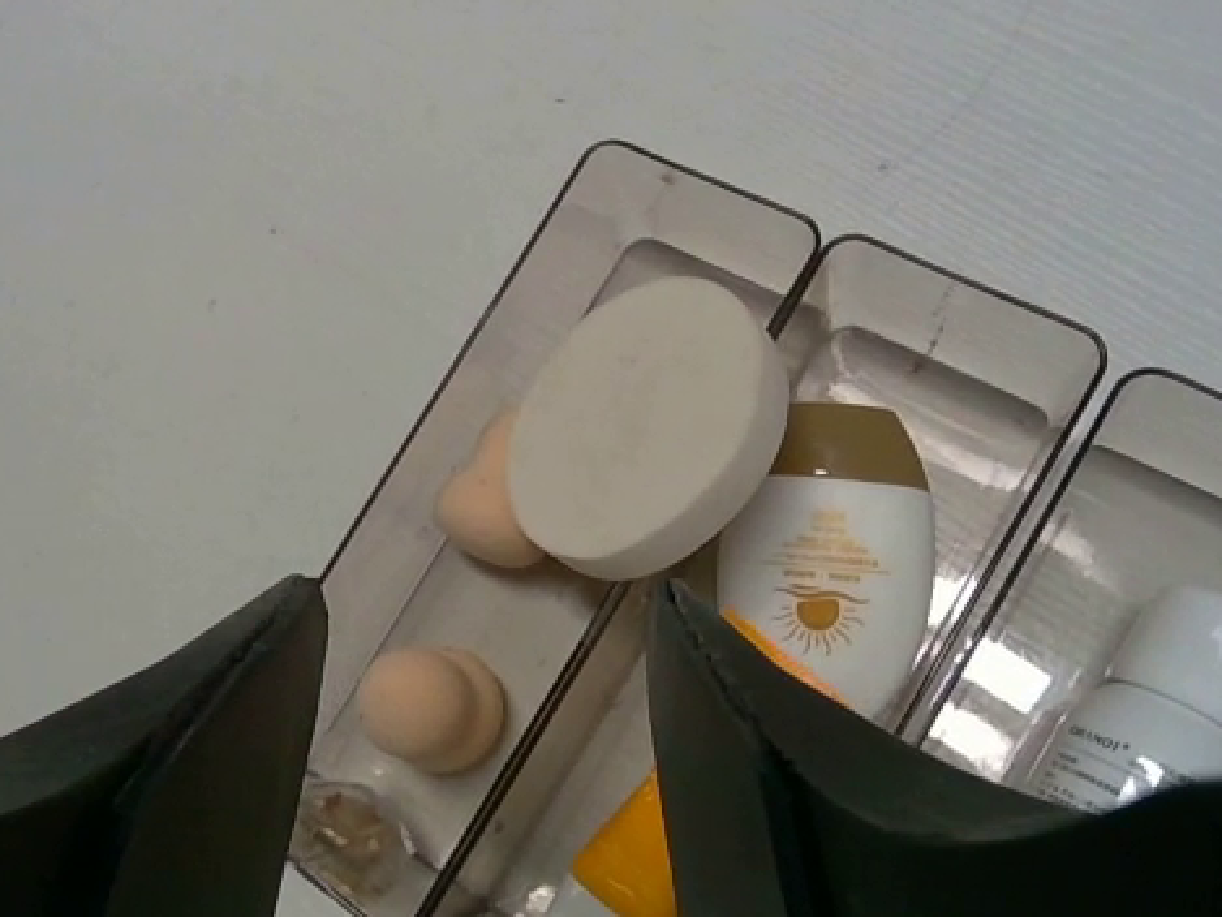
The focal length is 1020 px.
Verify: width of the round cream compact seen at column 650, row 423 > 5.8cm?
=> yes
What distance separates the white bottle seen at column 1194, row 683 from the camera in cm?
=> approx. 24.9cm
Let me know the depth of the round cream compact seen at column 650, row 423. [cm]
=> approx. 27.0cm
